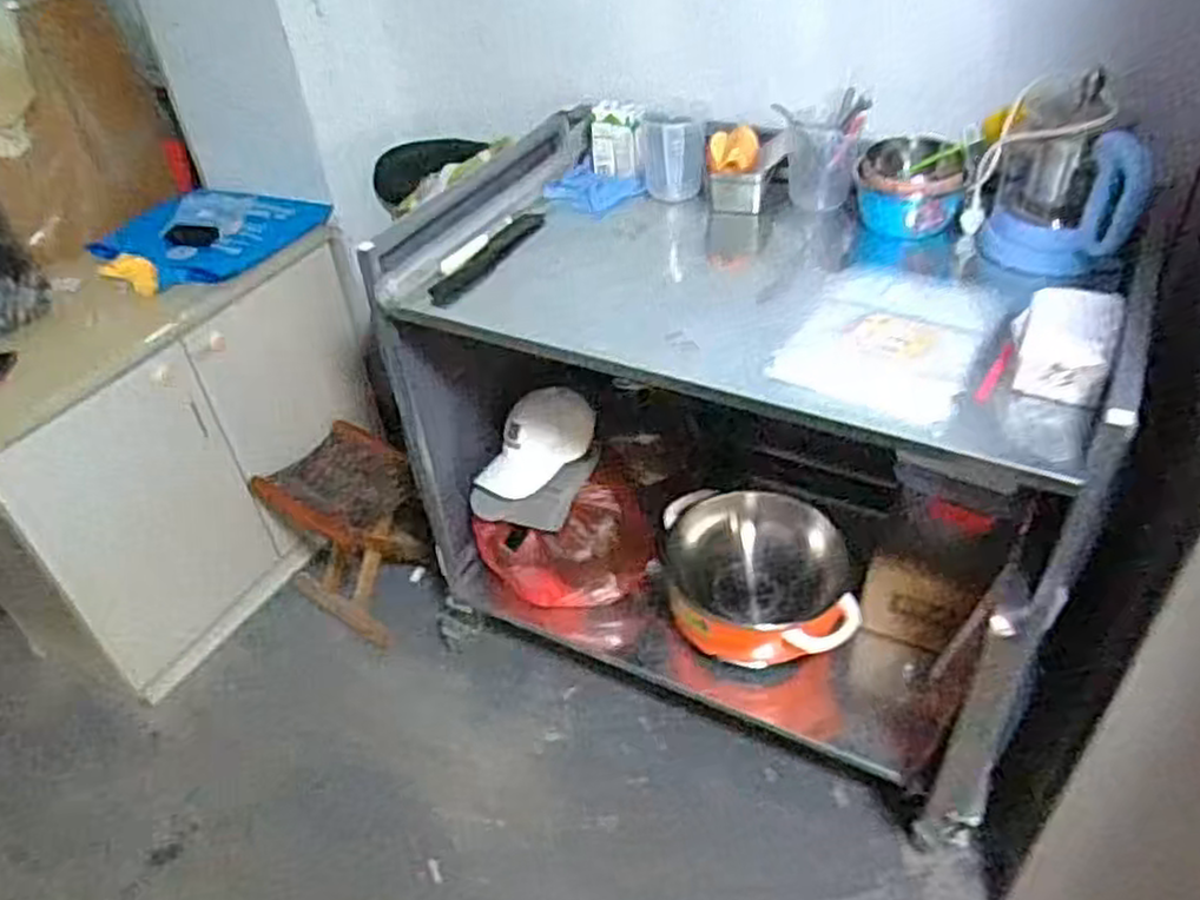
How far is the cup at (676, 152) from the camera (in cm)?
149.0
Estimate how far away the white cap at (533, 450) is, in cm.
167.9
